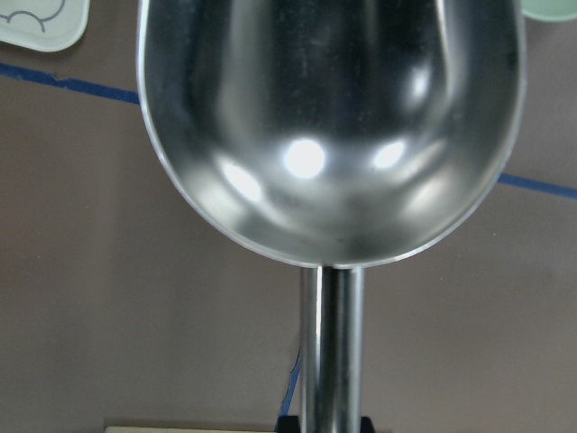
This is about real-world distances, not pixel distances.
The segment joining point x=416, y=138 and point x=475, y=277 has a length of 359 mm.
Between point x=416, y=138 and point x=544, y=167, the one lying at greater depth is point x=544, y=167.
Of point x=248, y=40 and point x=483, y=339, the more distant from the viewpoint is point x=483, y=339.
